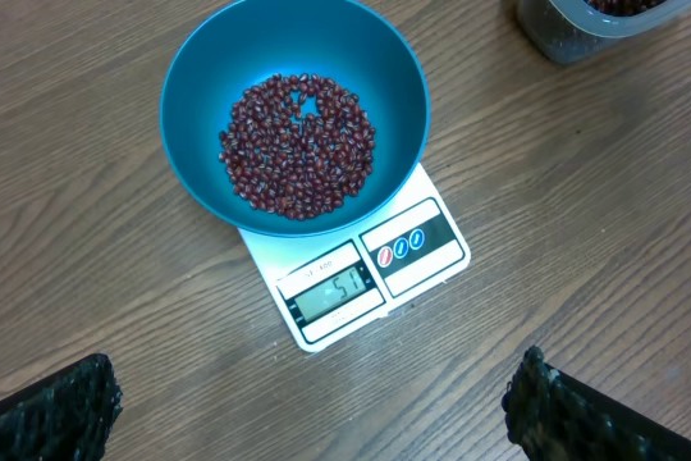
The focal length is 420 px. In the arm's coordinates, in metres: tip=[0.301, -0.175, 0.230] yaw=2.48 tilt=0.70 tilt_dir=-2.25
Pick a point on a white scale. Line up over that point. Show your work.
White scale: pixel (346, 274)
Where the gripper would land: (315, 347)
Offset right in the picture ≈ 0.023 m
Offset up in the picture ≈ 0.053 m
Picture right, in the arm's axes = (cos(yaw), sin(yaw)) = (cos(2.48), sin(2.48)) = (-0.789, 0.614)
Picture up, in the arm's axes = (-sin(yaw), cos(yaw)) = (-0.614, -0.789)
Move = offset right × picture right + offset up × picture up = 0.023 × (-0.789, 0.614) + 0.053 × (-0.614, -0.789) = (-0.051, -0.028) m
New position = tip + move = (0.301, -0.175) + (-0.051, -0.028) = (0.250, -0.203) m
Distance to move = √((-0.051)² + (-0.028)²) = 0.058 m
Lined up already (within 0.02 m)? 0.058 ≥ 0.02, so no
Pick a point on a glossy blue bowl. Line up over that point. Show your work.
Glossy blue bowl: pixel (325, 37)
Where the gripper would land: (315, 347)
Offset right in the picture ≈ 0.005 m
Offset up in the picture ≈ 0.221 m
Picture right, in the arm's axes = (cos(yaw), sin(yaw)) = (cos(2.48), sin(2.48)) = (-0.789, 0.614)
Picture up, in the arm's axes = (-sin(yaw), cos(yaw)) = (-0.614, -0.789)
Move = offset right × picture right + offset up × picture up = 0.005 × (-0.789, 0.614) + 0.221 × (-0.614, -0.789) = (-0.140, -0.171) m
New position = tip + move = (0.301, -0.175) + (-0.140, -0.171) = (0.161, -0.346) m
Distance to move = √((-0.140)² + (-0.171)²) = 0.221 m
Lined up already (within 0.02 m)? 0.221 ≥ 0.02, so no
